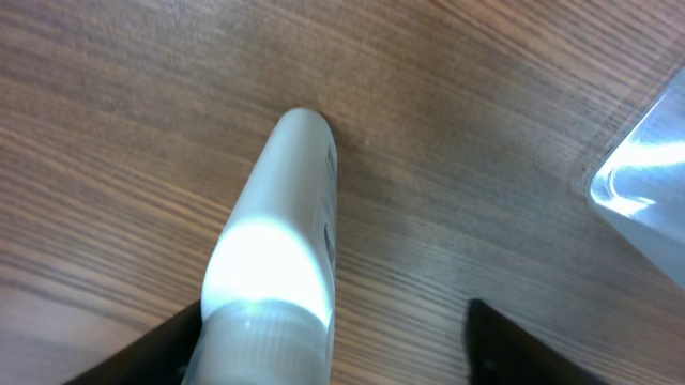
Pixel (122,35) appears at a camera distance of 14cm.
In this image, the depth of pixel (319,193) is roughly 9cm.
Between pixel (245,59) and pixel (80,327), the one lying at greater depth is pixel (80,327).
In terms of distance to the camera, between pixel (21,326) and pixel (585,91) the larger belongs to pixel (21,326).
The camera is separated from pixel (366,18) by 13cm.
The straight-line distance between pixel (245,59) and pixel (319,193) is 8cm.
As the crow flies, pixel (122,35) to pixel (21,326) is 20cm.
